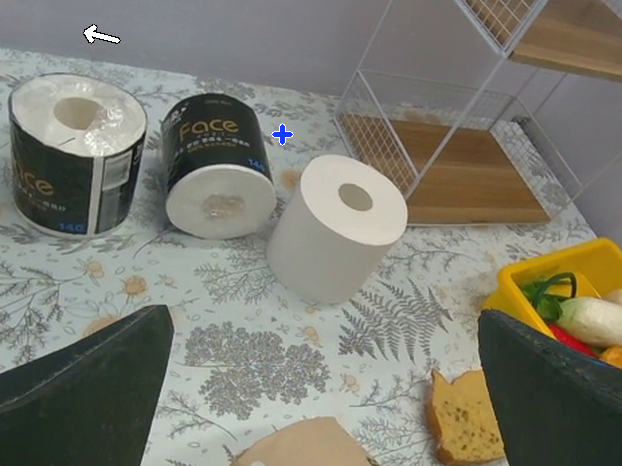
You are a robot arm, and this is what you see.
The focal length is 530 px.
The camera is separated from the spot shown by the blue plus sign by 0.677 metres.
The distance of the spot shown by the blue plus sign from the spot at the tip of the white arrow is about 0.254 metres.
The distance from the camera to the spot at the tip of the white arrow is 0.625 metres.
